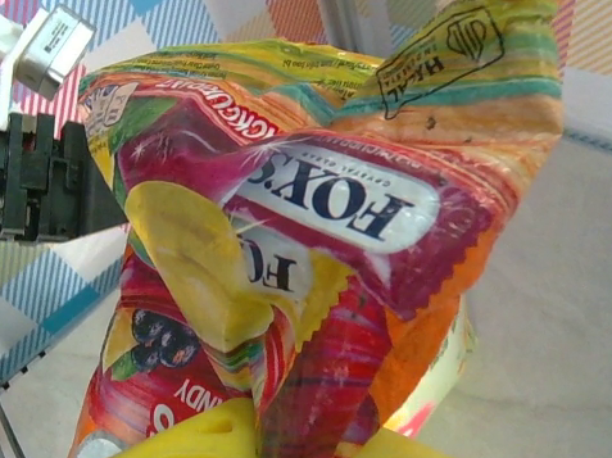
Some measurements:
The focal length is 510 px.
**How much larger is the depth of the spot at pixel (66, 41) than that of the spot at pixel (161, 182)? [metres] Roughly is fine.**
0.19

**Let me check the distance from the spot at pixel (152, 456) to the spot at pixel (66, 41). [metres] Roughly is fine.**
0.27

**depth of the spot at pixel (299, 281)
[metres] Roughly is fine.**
0.06

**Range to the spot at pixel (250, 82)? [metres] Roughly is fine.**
0.10

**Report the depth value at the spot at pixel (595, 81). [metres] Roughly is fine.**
0.58

